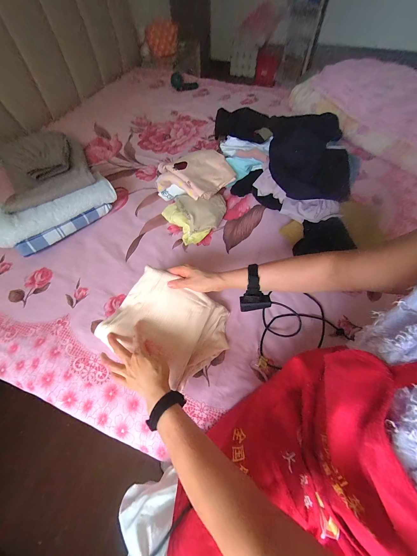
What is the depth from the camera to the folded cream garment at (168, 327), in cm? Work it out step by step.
Edges: (125, 296), (217, 357)
Actual size parallel to the image plane: about 25.9 cm
Apparent size = sqrt((217 - 125)^2 + (357 - 296)^2) = 110 px
Focal length: about 220 px
Depth = focal length * actual size / apparent size = 220 * 25.9 / 110 = 51.8 cm
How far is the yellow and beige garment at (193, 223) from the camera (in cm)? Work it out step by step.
Edges: (179, 227), (221, 195)
Actual size parallel to the image plane: about 18.7 cm
Apparent size = sqrt((221 - 179)^2 + (227 - 195)^2) = 53 px
Depth = focal length * actual size / apparent size = 220 * 18.7 / 53 = 77.6 cm
